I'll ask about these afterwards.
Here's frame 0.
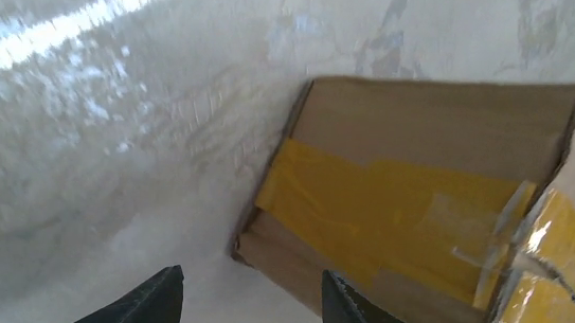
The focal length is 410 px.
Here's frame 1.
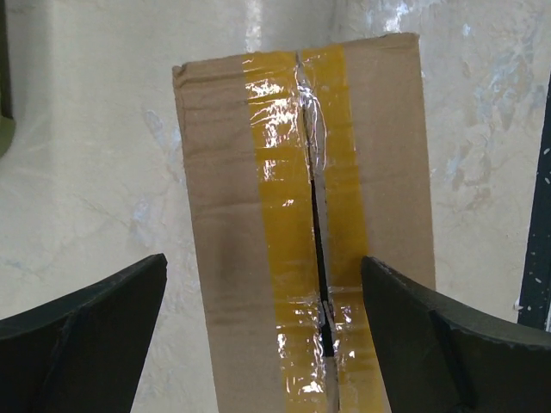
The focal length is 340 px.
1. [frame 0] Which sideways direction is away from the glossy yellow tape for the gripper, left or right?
left
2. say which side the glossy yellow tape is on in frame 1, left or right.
right
